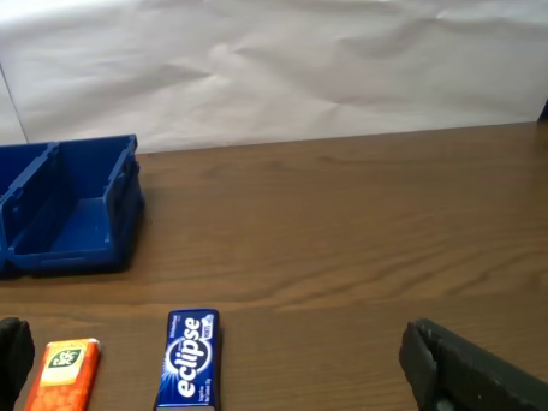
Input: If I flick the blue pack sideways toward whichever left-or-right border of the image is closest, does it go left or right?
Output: left
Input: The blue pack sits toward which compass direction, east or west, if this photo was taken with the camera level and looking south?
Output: east
